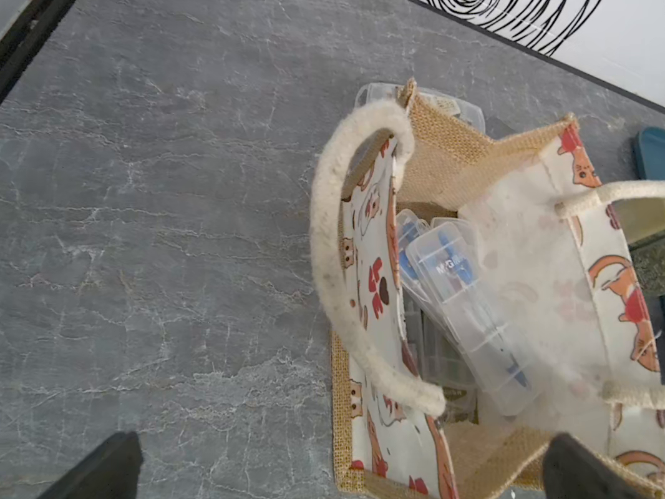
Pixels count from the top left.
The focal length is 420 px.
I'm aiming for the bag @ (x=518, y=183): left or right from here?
Looks like right.

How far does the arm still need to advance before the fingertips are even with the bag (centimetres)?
About 23.6cm, forward only.

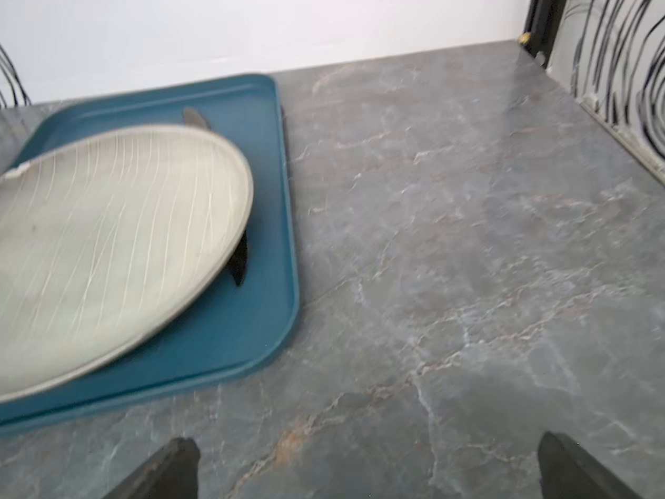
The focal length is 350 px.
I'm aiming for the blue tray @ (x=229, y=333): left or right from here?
Looks like left.

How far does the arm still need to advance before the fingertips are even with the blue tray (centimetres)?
About 8.7cm, forward only.

